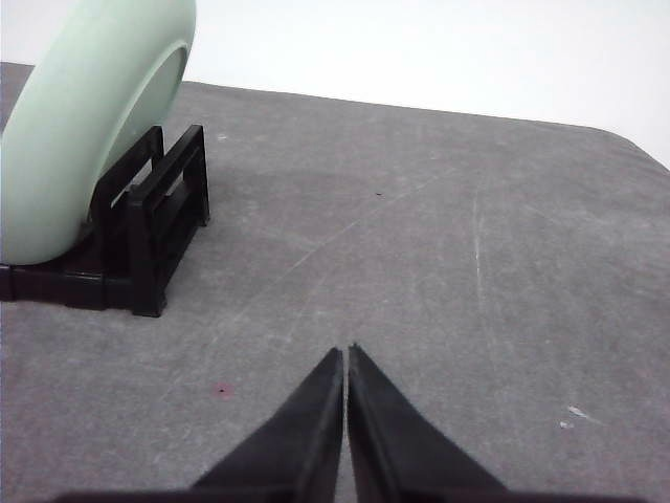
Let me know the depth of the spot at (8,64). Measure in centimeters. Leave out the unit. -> 66.7
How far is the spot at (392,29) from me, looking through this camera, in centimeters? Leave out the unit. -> 64.2
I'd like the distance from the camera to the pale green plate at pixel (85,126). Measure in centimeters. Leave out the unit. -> 20.6
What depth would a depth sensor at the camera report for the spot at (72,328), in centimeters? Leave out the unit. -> 27.3
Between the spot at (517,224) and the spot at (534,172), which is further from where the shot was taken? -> spot at (534,172)
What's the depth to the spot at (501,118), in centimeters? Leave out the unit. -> 71.1
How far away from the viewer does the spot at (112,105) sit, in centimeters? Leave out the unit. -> 21.6
